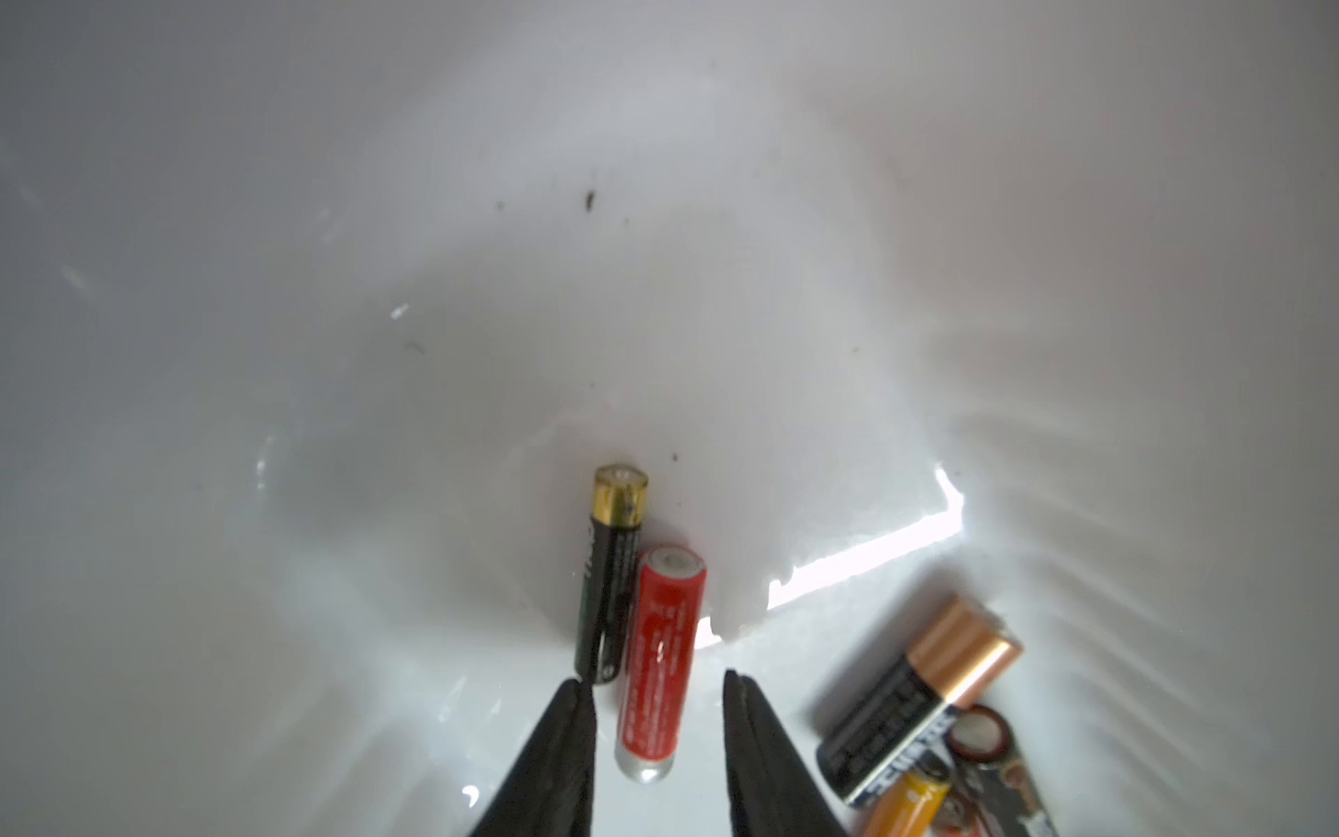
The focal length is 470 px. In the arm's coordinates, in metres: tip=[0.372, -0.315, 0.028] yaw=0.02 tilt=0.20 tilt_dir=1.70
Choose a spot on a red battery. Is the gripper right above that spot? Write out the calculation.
Red battery: pixel (660, 660)
Where the gripper would land: (662, 695)
Gap right in the picture ≈ 0.000 m
Gap up in the picture ≈ 0.007 m
Picture right, in the arm's axes = (cos(yaw), sin(yaw)) = (cos(0.02), sin(0.02)) = (1.000, 0.020)
Picture up, in the arm's axes = (-sin(yaw), cos(yaw)) = (-0.020, 1.000)
Move = gap right · picture right + gap up · picture up = 0.000 · (1.000, 0.020) + 0.007 · (-0.020, 1.000) = (0.000, 0.007) m
Target = tip + move = (0.372, -0.315) + (0.000, 0.007) = (0.372, -0.308) m
Length of the move = √(0.000² + 0.007²) = 0.007 m
Lined up (within 0.02 m)? 0.007 < 0.02, so yes
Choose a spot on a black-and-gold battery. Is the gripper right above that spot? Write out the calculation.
Black-and-gold battery: pixel (608, 572)
Where the gripper would land: (662, 695)
Gap right in the picture ≈ -0.011 m
Gap up in the picture ≈ 0.023 m
Picture right, in the arm's axes = (cos(yaw), sin(yaw)) = (cos(0.02), sin(0.02)) = (1.000, 0.020)
Picture up, in the arm's axes = (-sin(yaw), cos(yaw)) = (-0.020, 1.000)
Move = gap right · picture right + gap up · picture up = -0.011 · (1.000, 0.020) + 0.023 · (-0.020, 1.000) = (-0.011, 0.023) m
Target = tip + move = (0.372, -0.315) + (-0.011, 0.023) = (0.361, -0.292) m
Length of the move = √((-0.011)² + 0.023²) = 0.025 m
Lined up (within 0.02 m)? 0.025 ≥ 0.02, so no
